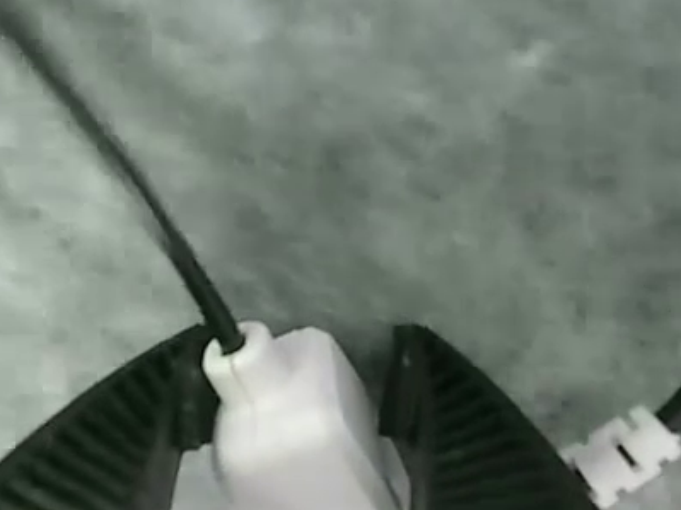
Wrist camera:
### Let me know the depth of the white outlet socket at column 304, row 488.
10.0 cm

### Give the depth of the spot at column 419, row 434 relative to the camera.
10.6 cm

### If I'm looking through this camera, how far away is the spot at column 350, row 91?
10.4 cm

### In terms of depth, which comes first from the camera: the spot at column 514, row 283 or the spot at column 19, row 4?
the spot at column 19, row 4

